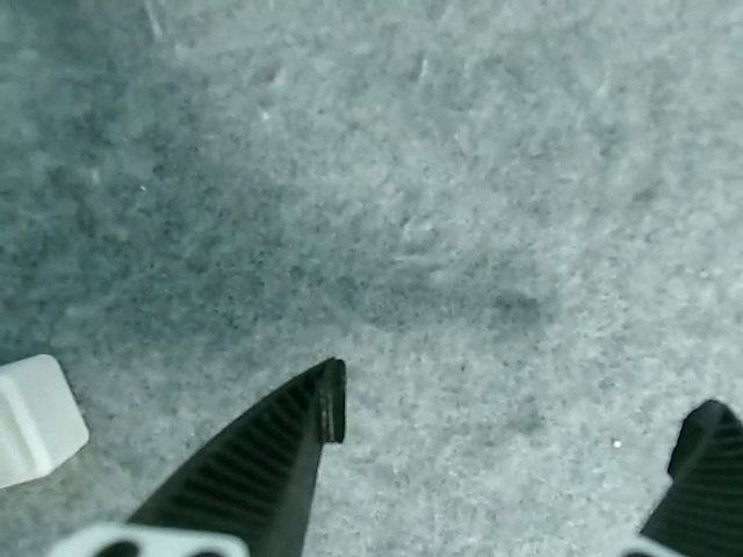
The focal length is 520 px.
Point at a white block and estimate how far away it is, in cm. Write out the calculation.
Location: (35, 418)
Opposite edges: (44, 354), (44, 475)
Span in the image = 475 - 354 = 121 px
True span: about 3.2 cm
Distance = focal length * true span / span in the image = 520 * 3.2 / 121 = 13.8 cm
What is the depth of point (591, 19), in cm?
13.6
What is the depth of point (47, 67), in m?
0.14
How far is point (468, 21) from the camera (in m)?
0.14
